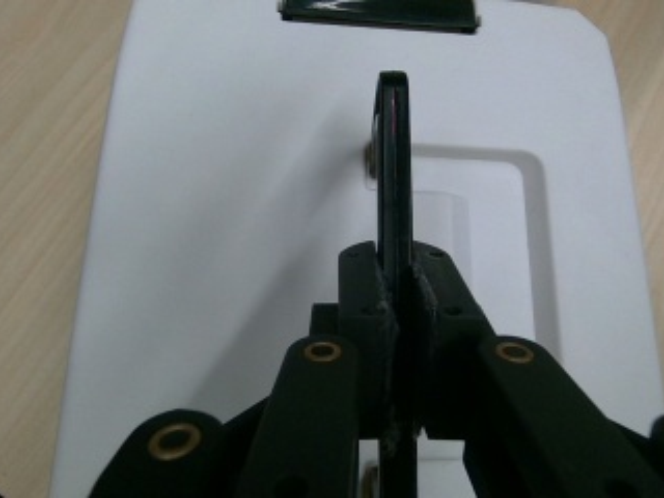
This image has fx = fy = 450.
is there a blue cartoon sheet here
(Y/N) N
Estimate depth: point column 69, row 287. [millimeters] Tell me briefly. Around 212 mm.
